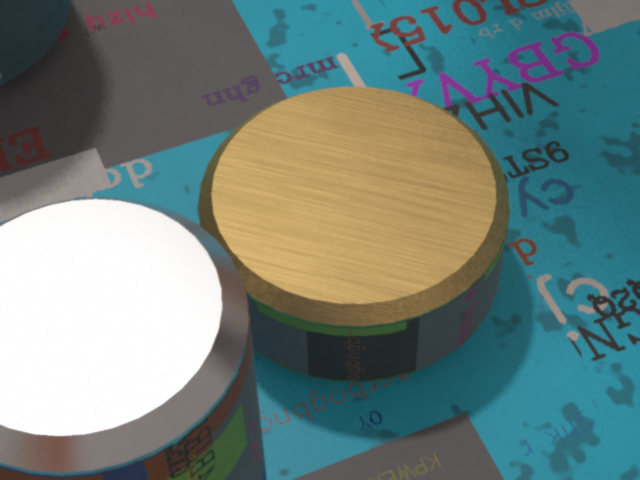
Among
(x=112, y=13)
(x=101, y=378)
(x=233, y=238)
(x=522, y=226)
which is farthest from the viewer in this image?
(x=112, y=13)

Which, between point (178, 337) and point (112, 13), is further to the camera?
point (112, 13)

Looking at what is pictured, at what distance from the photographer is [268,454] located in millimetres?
335

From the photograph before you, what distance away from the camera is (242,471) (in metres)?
0.219

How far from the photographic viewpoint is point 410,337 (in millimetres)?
330

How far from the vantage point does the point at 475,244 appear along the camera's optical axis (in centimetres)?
33.2

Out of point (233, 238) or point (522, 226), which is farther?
point (522, 226)

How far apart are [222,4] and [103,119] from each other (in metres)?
0.065

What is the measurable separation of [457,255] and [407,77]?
107mm

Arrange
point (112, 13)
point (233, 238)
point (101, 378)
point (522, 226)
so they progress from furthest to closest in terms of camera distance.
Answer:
1. point (112, 13)
2. point (522, 226)
3. point (233, 238)
4. point (101, 378)

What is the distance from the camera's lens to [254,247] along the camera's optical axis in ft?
1.092

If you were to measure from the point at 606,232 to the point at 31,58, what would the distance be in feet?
0.629

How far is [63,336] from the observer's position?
0.197 m

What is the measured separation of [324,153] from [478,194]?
0.145ft

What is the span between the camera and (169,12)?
17.38 inches

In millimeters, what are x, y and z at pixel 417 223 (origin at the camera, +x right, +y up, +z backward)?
(26, 4, -337)

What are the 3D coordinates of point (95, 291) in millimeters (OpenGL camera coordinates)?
(-36, -8, -203)

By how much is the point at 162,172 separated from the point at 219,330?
0.204 meters

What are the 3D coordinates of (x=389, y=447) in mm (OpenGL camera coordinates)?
(18, -55, -335)

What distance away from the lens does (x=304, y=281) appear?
32.6 cm

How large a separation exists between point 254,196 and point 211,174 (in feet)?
0.050

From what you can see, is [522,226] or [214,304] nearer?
[214,304]

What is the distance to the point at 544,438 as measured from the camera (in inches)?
13.24
